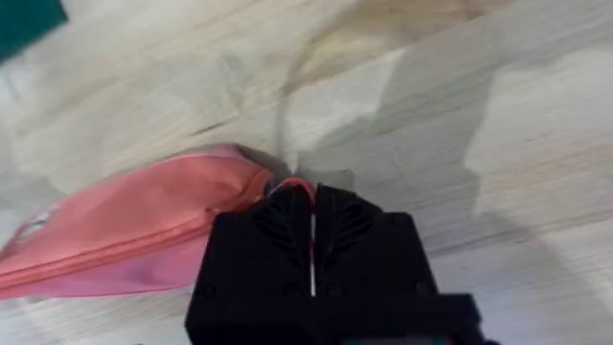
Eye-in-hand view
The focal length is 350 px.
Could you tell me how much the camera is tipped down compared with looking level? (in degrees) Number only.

71

